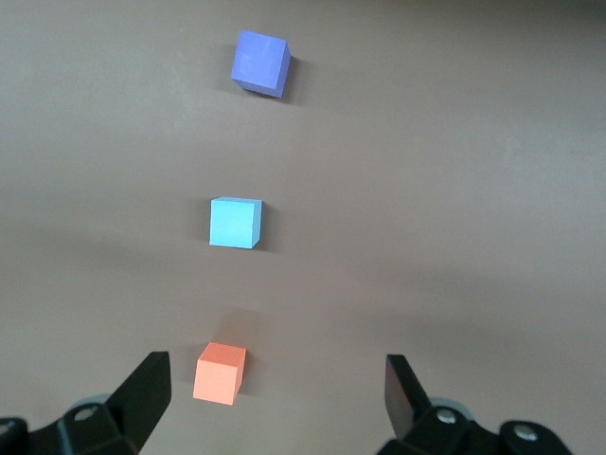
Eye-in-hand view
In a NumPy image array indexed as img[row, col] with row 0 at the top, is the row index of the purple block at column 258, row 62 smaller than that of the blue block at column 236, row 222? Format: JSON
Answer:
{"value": "yes"}
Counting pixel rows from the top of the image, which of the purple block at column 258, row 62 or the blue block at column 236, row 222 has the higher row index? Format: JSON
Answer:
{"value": "the blue block"}
